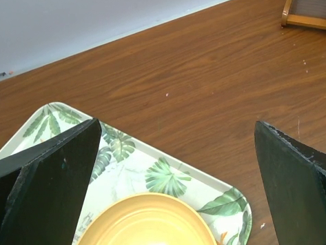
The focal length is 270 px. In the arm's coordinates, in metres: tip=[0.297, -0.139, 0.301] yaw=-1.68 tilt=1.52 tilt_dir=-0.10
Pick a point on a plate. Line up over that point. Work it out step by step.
Plate: at (145, 222)
Where the gripper would land: (220, 228)
Error right in the picture ≈ -0.104 m
Error up in the picture ≈ 0.009 m
Picture right, in the arm's axes = (cos(yaw), sin(yaw)) = (cos(-1.68), sin(-1.68)) = (-0.109, -0.994)
Picture up, in the arm's axes = (-sin(yaw), cos(yaw)) = (0.994, -0.109)
Move = error right × picture right + error up × picture up = -0.104 × (-0.109, -0.994) + 0.009 × (0.994, -0.109) = (0.020, 0.102) m
Goal = tip + move = (0.297, -0.139) + (0.020, 0.102) = (0.317, -0.037) m
Length of the move = √(0.020² + 0.102²) = 0.104 m
Lined up before moving (within 0.02 m)? 0.104 ≥ 0.02, so no
